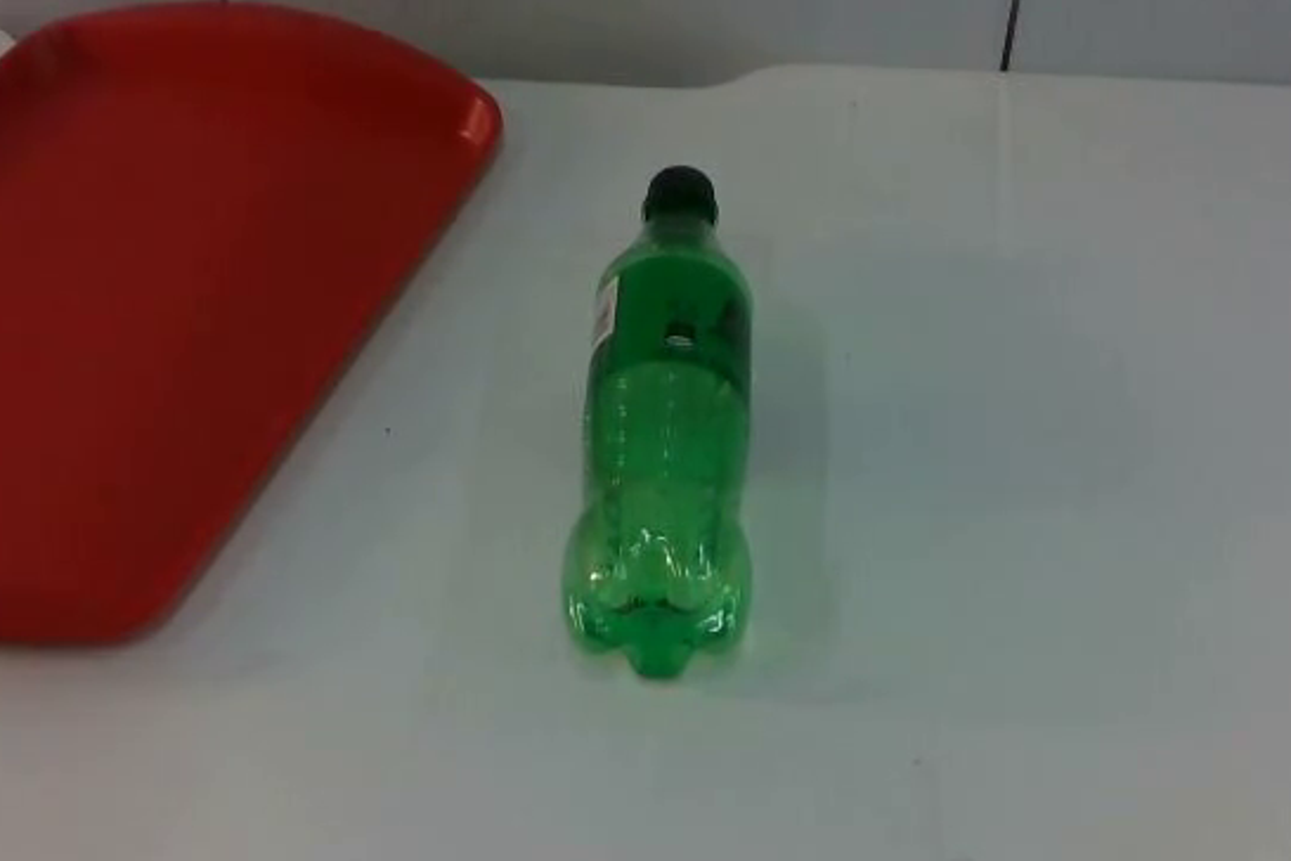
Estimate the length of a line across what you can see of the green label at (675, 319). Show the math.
Physical size ≈ 5.4 cm
Edge pixels: (599, 309), (747, 330)
Apparent size = √((747 - 599)² + (330 - 309)²) = 149 px
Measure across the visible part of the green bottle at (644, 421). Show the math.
Physical size ≈ 5.6 cm
Edge pixels: (584, 421), (747, 422)
Apparent size = √((747 - 584)² + (422 - 421)²) = 163 px
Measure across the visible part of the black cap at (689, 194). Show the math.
Physical size ≈ 2.6 cm
Edge pixels: (649, 191), (713, 196)
Apparent size = √((713 - 649)² + (196 - 191)²) = 64 px
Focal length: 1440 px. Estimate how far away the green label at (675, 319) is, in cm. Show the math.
Distance = focal length · physical size / apparent size = 1440 · 5.4 / 149 = 52.2 cm
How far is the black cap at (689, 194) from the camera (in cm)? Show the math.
Distance = focal length · physical size / apparent size = 1440 · 2.6 / 64 = 58.5 cm
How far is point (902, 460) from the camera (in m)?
0.549
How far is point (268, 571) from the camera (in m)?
0.516
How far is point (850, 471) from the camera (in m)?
0.545
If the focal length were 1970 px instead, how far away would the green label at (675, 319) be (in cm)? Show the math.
Distance = focal length · physical size / apparent size = 1970 · 5.4 / 149 = 71.4 cm
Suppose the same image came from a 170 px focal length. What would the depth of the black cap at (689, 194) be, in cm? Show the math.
Distance = focal length · physical size / apparent size = 170 · 2.6 / 64 = 6.9 cm
